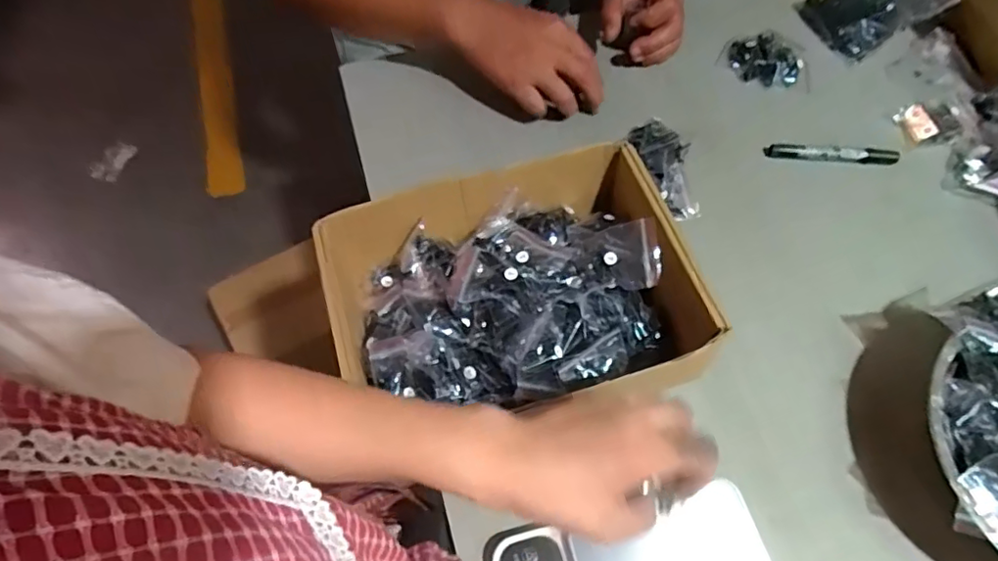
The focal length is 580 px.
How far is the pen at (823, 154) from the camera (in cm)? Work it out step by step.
Edges: (763, 151), (900, 158)
Real span across the line of sight ≈ 14.8 cm
Span in pixels = √((900 - 763)² + (158 - 151)²) = 137 px
Distance = focal length × real span / span in pixels = 580 × 14.8 / 137 = 62.7 cm
